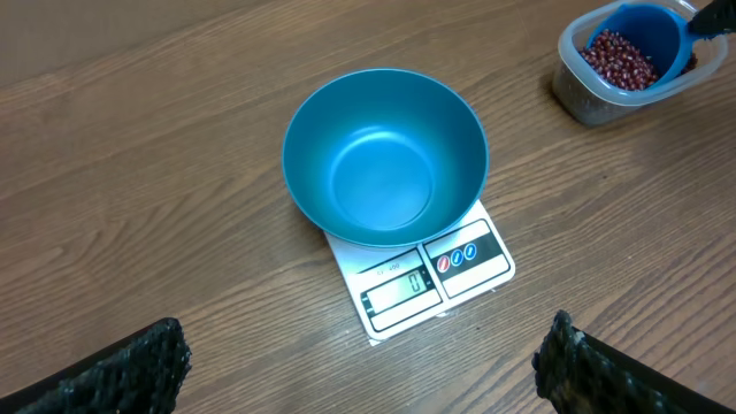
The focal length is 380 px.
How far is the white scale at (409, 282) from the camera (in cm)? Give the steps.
True size ≈ 15.3 cm
Edge pixels: (348, 290), (496, 230)
Size in pixels = √((496 - 348)² + (290 - 230)²) = 160 px
Distance from the camera = focal length · true size / size in pixels = 380 · 15.3 / 160 = 36.3 cm
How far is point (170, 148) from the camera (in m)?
0.427
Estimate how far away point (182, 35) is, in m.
0.498
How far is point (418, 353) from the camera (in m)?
0.336
